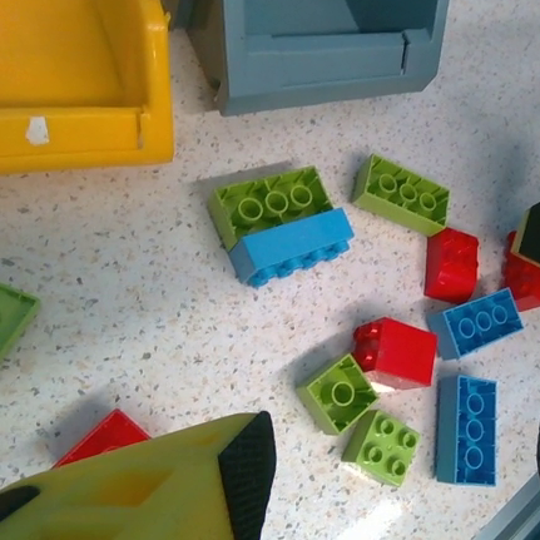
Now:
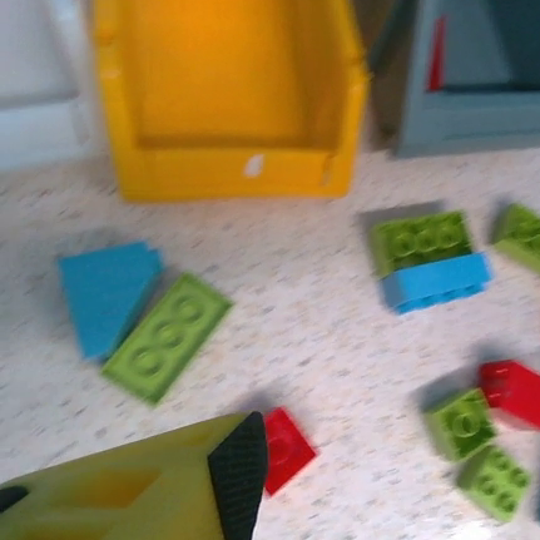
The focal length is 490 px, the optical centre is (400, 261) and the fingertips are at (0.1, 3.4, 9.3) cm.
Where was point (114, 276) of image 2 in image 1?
out of view
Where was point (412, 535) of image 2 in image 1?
[300, 521]
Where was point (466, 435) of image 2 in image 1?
[345, 404]
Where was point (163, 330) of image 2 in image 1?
out of view
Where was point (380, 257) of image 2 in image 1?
[225, 226]
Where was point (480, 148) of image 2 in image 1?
[326, 98]
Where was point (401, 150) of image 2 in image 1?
[231, 104]
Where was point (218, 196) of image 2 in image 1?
[6, 173]
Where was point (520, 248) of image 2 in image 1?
[385, 202]
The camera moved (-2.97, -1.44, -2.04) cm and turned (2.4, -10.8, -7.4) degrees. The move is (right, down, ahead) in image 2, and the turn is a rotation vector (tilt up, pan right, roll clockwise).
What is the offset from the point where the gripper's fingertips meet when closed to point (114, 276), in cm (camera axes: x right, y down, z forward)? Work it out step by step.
Same point in image 1: out of view, so can't triangulate
Estimated depth ≈ 22.5 cm
Right of the camera ≈ -13.3 cm
Down from the camera ≈ 0.7 cm
Offset = (right, down, depth) − fingertips = (-13.3, 0.7, 22.5) − (0.1, 3.4, 9.3) = (-13.4, -2.7, 13.2) cm
If I closed now, would that point be between the fingertips? no
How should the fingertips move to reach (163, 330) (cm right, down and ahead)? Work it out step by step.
Same point in image 1: out of view, so can't triangulate
Estimated depth ≈ 24.5 cm
Right of the camera ≈ -12.0 cm
Down from the camera ≈ 3.5 cm
Offset = (right, down, depth) − fingertips = (-12.0, 3.5, 24.5) − (0.1, 3.4, 9.3) = (-12.1, 0.1, 15.2) cm
If I closed now, would that point be between the fingertips? no
